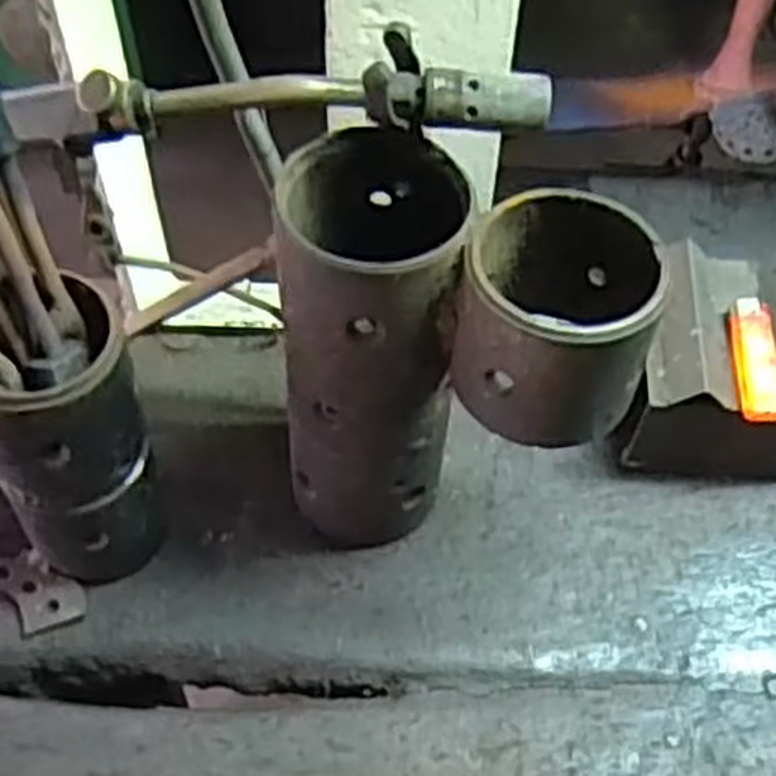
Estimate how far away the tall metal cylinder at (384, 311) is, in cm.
55.4
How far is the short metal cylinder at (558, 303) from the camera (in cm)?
47.0
